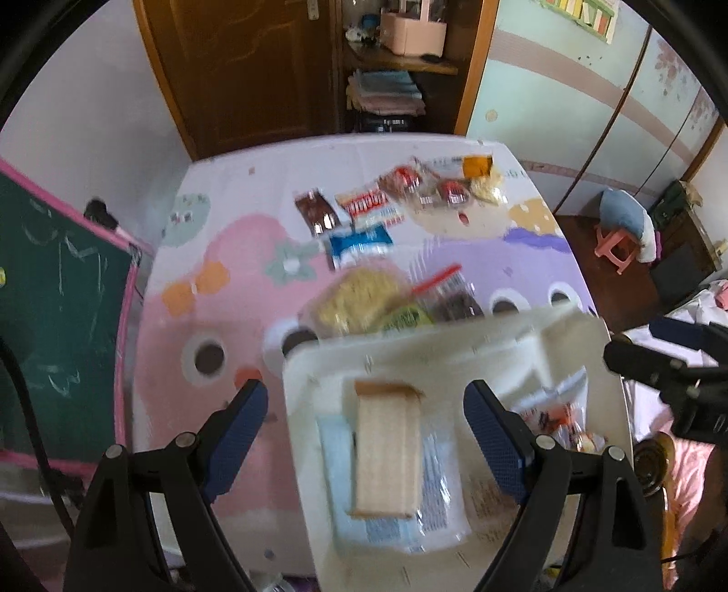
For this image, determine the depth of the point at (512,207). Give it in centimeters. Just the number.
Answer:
38.4
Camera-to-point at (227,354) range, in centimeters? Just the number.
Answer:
28.9
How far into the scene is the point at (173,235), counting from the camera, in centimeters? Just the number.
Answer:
36.1
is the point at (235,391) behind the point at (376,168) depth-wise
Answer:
No.
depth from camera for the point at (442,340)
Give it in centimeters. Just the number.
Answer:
24.1
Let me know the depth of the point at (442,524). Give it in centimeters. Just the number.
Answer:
19.2
